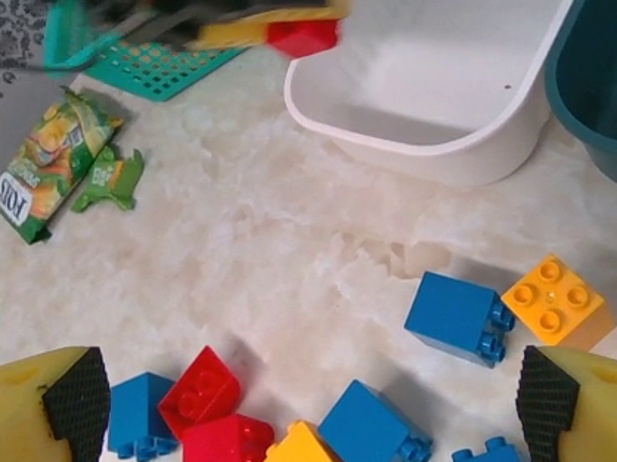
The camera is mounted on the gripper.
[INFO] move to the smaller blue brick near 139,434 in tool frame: 101 millimetres left, then 221 millimetres down, then 165 millimetres forward
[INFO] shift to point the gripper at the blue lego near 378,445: 31 millimetres right, then 163 millimetres down
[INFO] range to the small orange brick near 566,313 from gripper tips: 192 millimetres
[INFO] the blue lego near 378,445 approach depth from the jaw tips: 113 millimetres
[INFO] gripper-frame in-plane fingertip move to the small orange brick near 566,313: 109 millimetres right, then 97 millimetres down
